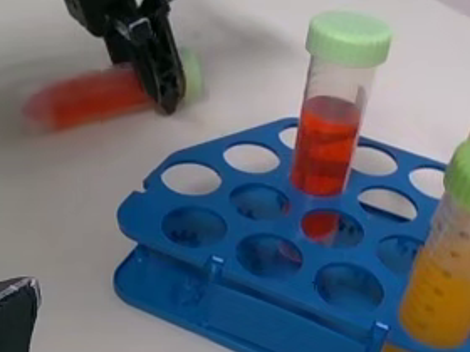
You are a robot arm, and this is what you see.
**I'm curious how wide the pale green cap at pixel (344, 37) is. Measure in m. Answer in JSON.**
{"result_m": 0.032}

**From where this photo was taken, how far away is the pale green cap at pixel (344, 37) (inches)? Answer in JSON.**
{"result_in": 10.3}

